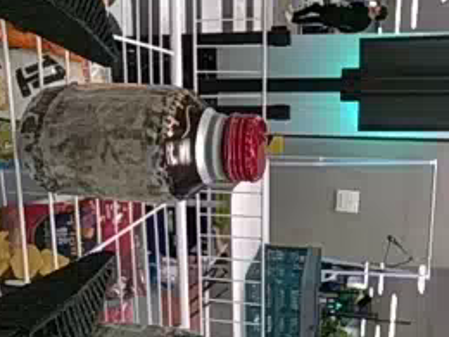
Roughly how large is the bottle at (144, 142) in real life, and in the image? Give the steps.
True span ≈ 13.4 cm
Opposite edges: (18, 133), (264, 152)
Apparent span = sqrt((264 - 18)^2 + (152 - 133)^2) = 247 px
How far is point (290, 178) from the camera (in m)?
2.128
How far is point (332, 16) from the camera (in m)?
6.687
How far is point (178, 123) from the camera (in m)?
0.188
